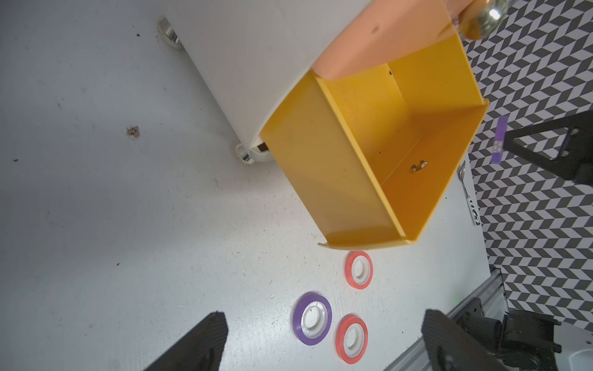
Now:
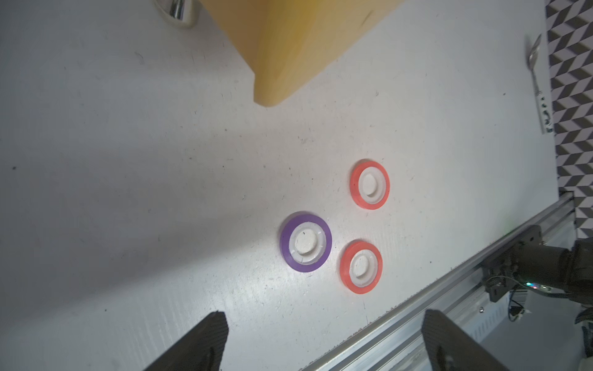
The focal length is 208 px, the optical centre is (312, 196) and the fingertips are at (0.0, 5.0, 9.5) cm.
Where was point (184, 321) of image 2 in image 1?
out of view
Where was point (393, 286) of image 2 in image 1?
[375, 355]
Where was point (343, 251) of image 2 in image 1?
[339, 325]
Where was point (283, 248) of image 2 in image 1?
[295, 323]
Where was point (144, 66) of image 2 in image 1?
[217, 187]
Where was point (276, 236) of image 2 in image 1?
[290, 314]
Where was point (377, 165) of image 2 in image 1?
[364, 254]
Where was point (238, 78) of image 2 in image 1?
[276, 194]
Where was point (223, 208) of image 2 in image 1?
[255, 291]
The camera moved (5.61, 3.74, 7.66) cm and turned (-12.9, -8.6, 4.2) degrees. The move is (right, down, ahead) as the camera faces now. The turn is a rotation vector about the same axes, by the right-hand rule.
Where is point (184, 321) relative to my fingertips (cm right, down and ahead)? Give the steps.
Same point in image 1: out of view, so can't triangulate
Depth by eye ≈ 16.6 cm
Right of the camera ≈ -10.3 cm
Down from the camera ≈ 9.3 cm
From the fingertips = (right, down, depth) - fingertips = (-10.3, 9.3, 16.6) - (0.0, 5.0, 9.5) = (-10.3, 4.3, 7.1) cm
Between the fingers? no
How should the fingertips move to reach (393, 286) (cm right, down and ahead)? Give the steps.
Same point in image 1: (375, 355)
Lens distortion: small
Corrected for the turn = (375, 355) rotated by (12.9, 8.6, -4.2) degrees = (409, 292)
Parallax in x = 409 - 393 = 16 px
Pixels from centre = 409 - 312 = 97 px
Depth = (focal length × move right - pixels from centre × move ahead) / parallax = (208 × 5.61 - 97 × 7.66) / 16 = (1166.88 - 743.02) / 16 = 423.86 / 16 = 26.5 cm
Right of the camera ≈ 10.2 cm
Down from the camera ≈ 10.6 cm
From the fingertips = (right, down, depth) - fingertips = (10.2, 10.6, 26.5) - (0.0, 5.0, 9.5) = (10.2, 5.6, 17.0) cm
Between the fingers? no
